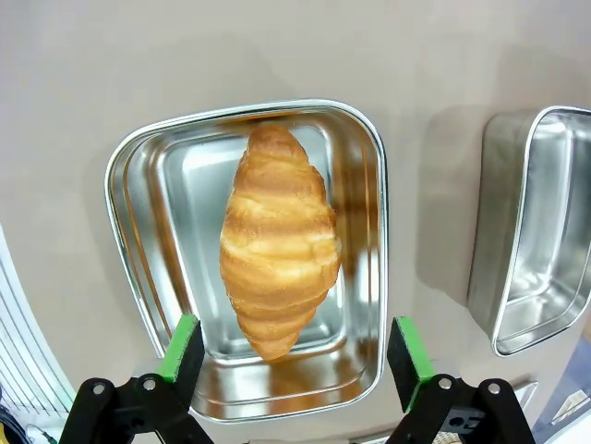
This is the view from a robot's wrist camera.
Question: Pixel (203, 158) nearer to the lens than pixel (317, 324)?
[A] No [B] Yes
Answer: B

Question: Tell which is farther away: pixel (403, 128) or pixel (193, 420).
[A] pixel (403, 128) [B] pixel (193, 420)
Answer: A

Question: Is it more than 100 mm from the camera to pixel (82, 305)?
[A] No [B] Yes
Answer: B

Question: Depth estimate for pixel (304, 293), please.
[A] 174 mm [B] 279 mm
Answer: A

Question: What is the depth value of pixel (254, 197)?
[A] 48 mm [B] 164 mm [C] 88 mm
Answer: B

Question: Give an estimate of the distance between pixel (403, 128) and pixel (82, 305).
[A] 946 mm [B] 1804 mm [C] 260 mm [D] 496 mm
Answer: C

